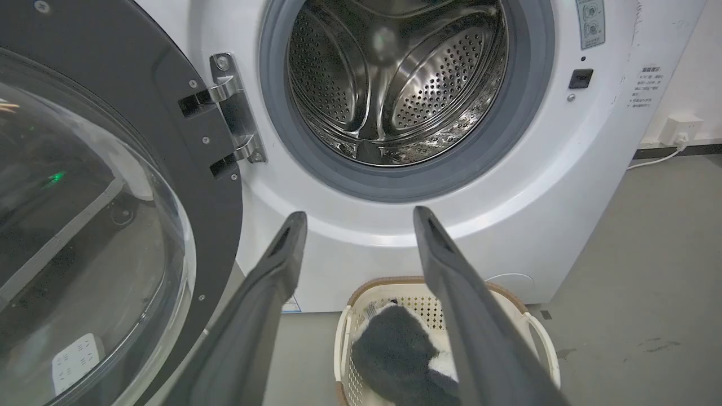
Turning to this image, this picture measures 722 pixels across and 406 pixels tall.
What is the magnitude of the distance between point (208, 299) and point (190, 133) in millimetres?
209

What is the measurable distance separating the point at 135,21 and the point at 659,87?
0.536 meters

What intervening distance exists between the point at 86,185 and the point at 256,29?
22.6 centimetres

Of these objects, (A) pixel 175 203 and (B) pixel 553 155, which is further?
(B) pixel 553 155

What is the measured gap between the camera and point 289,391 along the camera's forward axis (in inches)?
20.50

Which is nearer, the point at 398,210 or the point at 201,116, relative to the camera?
the point at 201,116

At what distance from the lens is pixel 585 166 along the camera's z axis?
35.8cm

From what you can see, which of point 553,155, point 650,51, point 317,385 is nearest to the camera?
point 650,51

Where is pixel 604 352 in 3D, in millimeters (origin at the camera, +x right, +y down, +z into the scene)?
(475, 301, 504)

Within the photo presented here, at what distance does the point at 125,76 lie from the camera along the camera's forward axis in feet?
0.736

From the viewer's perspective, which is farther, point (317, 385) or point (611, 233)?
point (611, 233)

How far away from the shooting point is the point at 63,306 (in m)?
0.257

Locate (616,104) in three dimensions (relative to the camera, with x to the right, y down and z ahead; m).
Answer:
(0.301, -0.108, 0.307)

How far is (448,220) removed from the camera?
448mm

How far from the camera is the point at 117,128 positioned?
233 millimetres

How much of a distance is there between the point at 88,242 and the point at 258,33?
0.274 m

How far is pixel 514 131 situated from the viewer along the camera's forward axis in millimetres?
354

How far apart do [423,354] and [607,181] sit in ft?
1.209

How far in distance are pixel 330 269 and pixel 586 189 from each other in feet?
1.391

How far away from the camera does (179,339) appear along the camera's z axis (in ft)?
1.050

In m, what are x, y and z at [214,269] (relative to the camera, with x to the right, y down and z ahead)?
(-0.181, 0.093, 0.346)

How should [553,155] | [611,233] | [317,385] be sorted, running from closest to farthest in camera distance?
1. [553,155]
2. [317,385]
3. [611,233]

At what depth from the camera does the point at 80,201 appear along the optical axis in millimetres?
237
